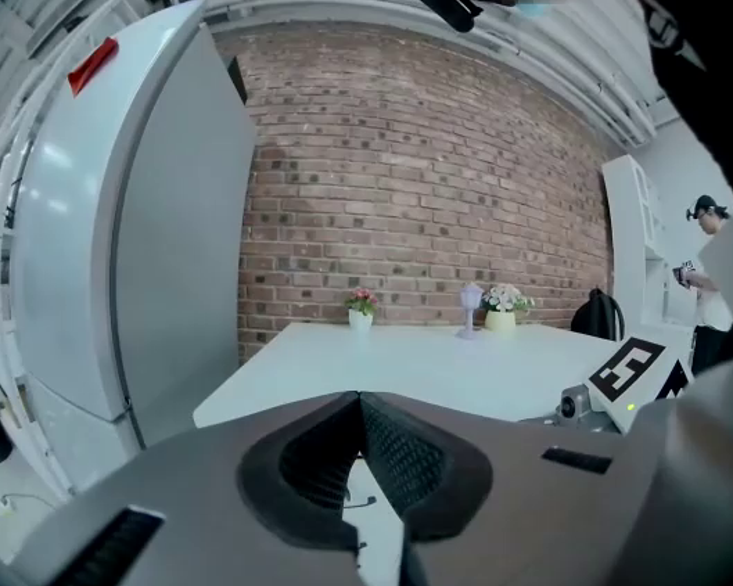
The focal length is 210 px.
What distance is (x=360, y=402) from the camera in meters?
0.098

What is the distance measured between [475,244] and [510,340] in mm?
445

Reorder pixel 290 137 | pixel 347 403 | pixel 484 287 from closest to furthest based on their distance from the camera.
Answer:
pixel 347 403 → pixel 290 137 → pixel 484 287

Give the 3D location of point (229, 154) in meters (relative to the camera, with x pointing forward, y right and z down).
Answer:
(0.508, -0.424, -0.429)

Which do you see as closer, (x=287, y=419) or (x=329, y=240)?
(x=287, y=419)

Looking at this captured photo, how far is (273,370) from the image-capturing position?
371 mm

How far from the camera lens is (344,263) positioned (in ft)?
2.647

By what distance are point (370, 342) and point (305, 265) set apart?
39.7 cm

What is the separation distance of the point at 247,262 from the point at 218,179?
0.346 m

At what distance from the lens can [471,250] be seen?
876mm

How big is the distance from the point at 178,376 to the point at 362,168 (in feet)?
3.037

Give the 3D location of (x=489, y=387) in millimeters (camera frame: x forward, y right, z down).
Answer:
(341, 228, 175)

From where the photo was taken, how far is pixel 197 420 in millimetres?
194

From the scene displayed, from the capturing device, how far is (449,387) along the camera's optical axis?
0.350 meters

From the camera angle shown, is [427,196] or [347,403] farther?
[427,196]

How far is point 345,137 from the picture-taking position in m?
0.773

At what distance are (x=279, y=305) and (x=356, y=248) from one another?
37.6 centimetres

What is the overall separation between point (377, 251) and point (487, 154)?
78.1cm

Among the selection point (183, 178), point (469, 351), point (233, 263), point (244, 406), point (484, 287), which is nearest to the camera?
point (244, 406)

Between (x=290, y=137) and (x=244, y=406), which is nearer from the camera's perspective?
(x=244, y=406)

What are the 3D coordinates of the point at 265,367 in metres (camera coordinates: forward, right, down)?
(0.378, -0.198, 0.148)

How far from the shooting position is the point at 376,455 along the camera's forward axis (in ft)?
0.279

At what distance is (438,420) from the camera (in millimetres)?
68
